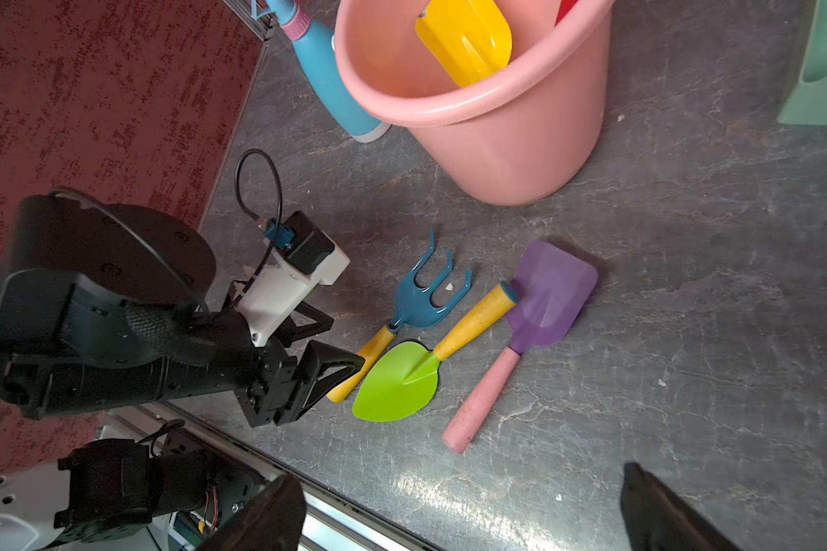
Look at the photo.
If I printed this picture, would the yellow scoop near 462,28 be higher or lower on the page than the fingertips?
higher
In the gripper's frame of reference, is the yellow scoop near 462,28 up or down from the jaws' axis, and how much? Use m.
up: 0.16 m
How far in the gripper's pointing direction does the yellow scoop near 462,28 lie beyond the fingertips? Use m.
0.34 m
